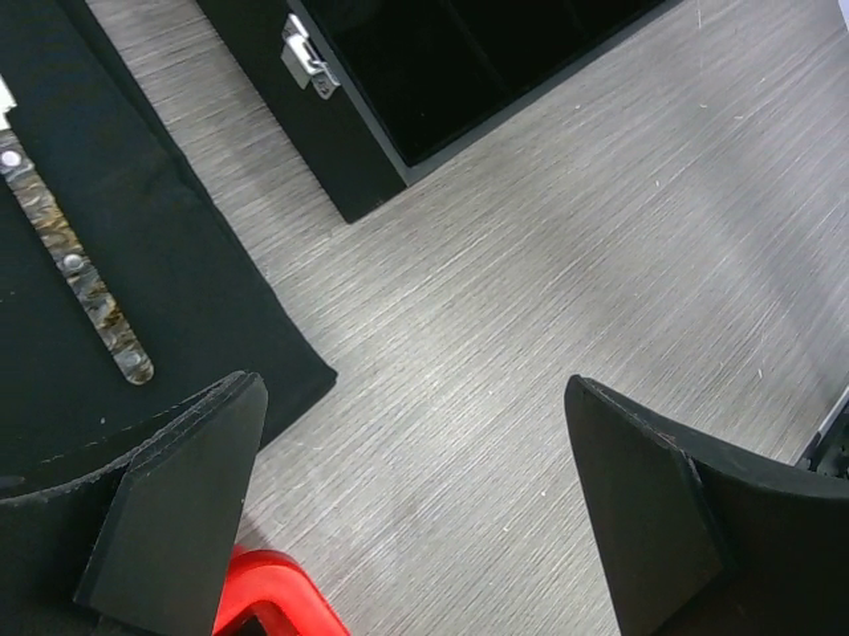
Right now, the fabric at (204, 314) is 5.4 in from the gripper tips.
